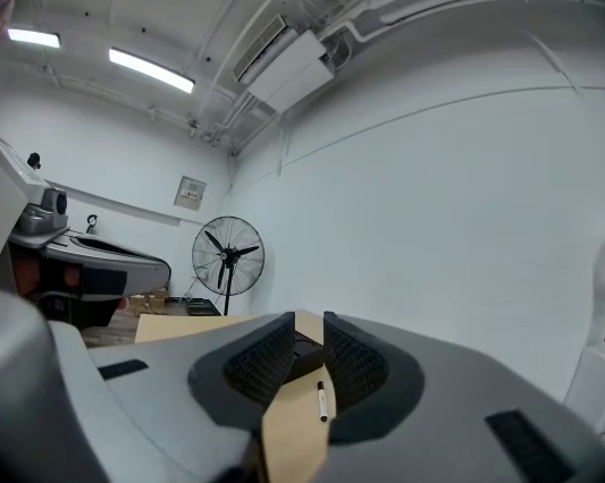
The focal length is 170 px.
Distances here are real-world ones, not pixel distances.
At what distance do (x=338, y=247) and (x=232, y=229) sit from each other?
105.7 cm

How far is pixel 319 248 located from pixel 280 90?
66.58 inches

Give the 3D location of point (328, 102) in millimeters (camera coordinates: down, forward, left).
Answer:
(-1481, 1486, -266)

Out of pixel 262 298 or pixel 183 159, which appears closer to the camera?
pixel 262 298

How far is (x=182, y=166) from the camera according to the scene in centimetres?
248.9

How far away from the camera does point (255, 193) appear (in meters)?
2.162

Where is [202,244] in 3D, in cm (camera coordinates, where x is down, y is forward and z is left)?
(3.8, 157.0, 98.3)

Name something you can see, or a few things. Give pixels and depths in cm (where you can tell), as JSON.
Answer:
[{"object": "marker", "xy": [321, 400]}, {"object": "box", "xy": [304, 353], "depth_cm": 48.1}]

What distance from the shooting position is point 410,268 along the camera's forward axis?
2.474 ft

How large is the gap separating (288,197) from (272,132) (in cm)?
136.8

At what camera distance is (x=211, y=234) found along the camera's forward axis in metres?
1.583

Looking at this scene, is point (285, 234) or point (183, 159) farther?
point (183, 159)

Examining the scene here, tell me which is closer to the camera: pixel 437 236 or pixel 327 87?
pixel 437 236

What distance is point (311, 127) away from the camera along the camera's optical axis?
159.9 centimetres

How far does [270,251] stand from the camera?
166.0 centimetres

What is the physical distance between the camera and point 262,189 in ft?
6.677

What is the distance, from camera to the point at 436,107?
69.4cm

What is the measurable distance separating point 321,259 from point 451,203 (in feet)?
2.759
